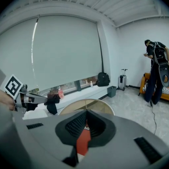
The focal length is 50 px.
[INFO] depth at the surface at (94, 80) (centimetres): 160.9
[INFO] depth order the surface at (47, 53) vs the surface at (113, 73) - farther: surface at (113, 73)
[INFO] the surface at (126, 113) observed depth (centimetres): 72.0
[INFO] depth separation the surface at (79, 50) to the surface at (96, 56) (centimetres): 27.4
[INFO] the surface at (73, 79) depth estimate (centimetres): 110.3
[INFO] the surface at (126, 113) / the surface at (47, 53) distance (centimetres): 195.5
